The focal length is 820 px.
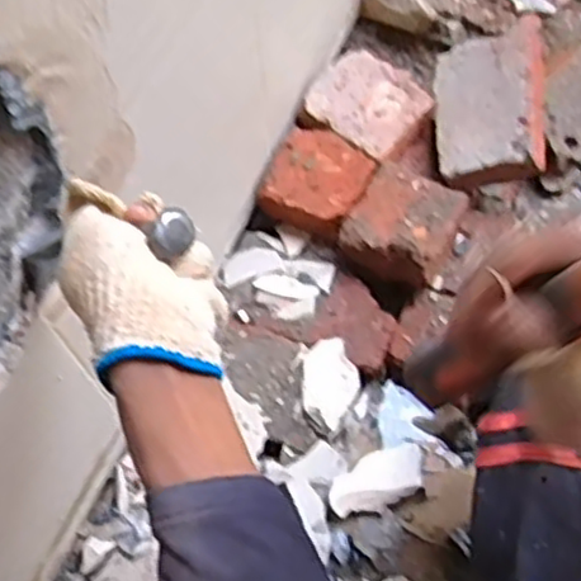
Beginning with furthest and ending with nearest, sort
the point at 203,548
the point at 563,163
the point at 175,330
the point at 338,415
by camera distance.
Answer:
the point at 563,163 > the point at 338,415 > the point at 175,330 > the point at 203,548

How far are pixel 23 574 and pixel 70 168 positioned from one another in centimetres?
35.9

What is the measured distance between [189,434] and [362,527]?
450 millimetres

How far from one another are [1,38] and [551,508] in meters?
0.463

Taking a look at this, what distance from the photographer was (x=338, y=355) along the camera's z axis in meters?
0.851

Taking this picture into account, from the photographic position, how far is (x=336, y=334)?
86.8cm

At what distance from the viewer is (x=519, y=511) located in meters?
0.603

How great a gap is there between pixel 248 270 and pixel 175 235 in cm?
46.2

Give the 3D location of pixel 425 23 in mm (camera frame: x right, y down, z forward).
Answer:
(165, -326, 1009)

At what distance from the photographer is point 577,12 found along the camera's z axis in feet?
3.444

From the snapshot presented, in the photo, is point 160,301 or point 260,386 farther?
point 260,386

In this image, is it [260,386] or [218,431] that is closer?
[218,431]

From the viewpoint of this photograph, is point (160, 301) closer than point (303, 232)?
Yes

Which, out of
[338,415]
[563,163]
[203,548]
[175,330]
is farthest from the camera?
[563,163]

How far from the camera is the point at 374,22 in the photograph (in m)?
1.033

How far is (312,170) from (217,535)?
0.568m

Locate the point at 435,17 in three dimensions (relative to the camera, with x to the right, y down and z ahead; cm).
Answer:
(17.7, -33.2, 100.4)

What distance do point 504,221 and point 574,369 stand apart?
624 millimetres

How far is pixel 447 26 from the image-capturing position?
1.013 meters

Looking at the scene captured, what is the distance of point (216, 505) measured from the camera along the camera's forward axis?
14.82 inches

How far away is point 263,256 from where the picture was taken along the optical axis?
35.10 inches

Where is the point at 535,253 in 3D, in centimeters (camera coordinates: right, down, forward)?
(9.7, -1.5, 32.5)

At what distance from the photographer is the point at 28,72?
472mm
